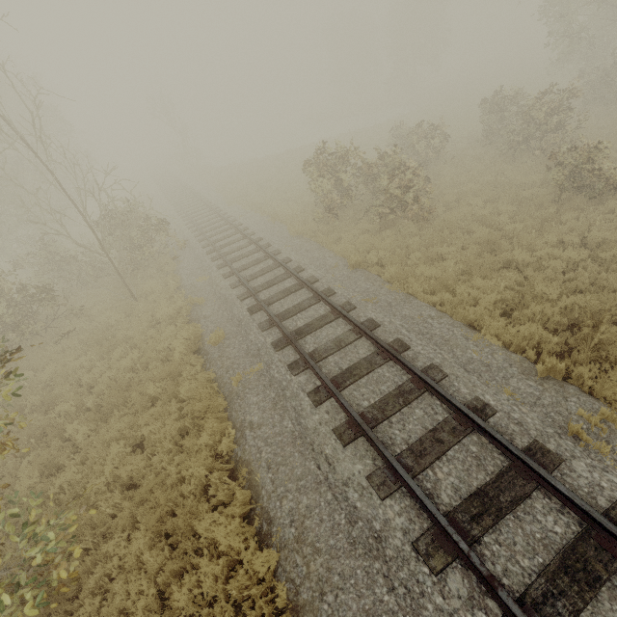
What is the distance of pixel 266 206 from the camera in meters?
18.8

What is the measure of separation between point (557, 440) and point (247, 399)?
5746 millimetres

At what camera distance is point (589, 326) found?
5.91 m

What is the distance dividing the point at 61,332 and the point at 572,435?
15.9 metres

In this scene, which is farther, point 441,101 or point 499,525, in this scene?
point 441,101

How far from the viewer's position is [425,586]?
12.6ft

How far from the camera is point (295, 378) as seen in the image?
702cm

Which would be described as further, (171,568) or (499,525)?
(171,568)

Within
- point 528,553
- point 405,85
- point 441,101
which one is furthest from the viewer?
point 405,85

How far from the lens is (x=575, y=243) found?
904 cm

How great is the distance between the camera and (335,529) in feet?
15.3

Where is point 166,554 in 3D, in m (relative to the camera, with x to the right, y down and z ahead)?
(-2.39, 4.15, 5.20)

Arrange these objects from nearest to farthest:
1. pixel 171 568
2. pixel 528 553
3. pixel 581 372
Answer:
pixel 528 553
pixel 171 568
pixel 581 372

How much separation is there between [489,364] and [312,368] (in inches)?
144

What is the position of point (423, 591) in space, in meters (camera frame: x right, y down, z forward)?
(1.42, 3.49, 3.80)

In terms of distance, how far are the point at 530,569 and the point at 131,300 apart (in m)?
14.1

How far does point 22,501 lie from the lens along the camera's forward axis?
6.37 m

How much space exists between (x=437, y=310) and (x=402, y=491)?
4.69 m

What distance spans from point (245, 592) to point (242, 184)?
25198 mm

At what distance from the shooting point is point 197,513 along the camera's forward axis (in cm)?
536

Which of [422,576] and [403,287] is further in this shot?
[403,287]
